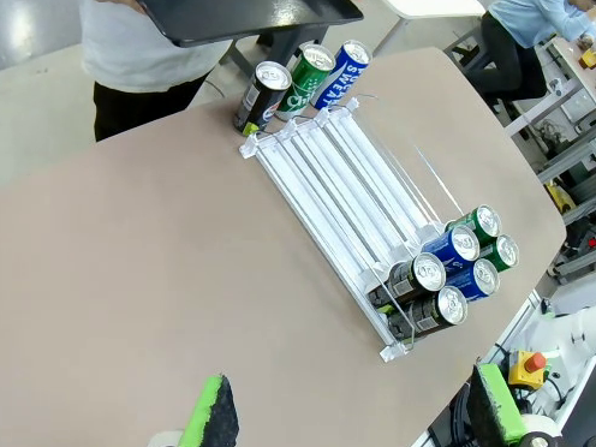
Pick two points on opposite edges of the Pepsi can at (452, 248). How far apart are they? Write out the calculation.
Actual size ≈ 5.4 cm
Edges: (443, 234), (464, 268)
Size in the image = sqrt((464 - 443)^2 + (268 - 234)^2) = 40 px
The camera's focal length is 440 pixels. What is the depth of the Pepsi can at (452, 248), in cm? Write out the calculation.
Distance from the camera = focal length * actual size / size in the image = 440 * 5.4 / 40 = 59.4 cm
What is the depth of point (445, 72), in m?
0.98
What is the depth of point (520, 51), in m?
2.24
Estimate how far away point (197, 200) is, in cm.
56.6
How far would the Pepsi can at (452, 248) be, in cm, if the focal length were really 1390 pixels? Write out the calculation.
Distance from the camera = focal length * actual size / size in the image = 1390 * 5.4 / 40 = 187.7 cm
